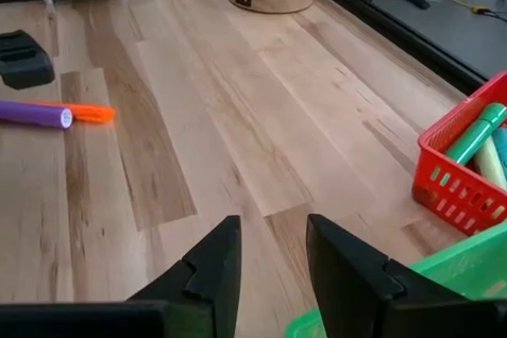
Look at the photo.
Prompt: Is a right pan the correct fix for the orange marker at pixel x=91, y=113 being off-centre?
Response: no

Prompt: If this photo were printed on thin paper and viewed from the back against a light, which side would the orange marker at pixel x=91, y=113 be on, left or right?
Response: right

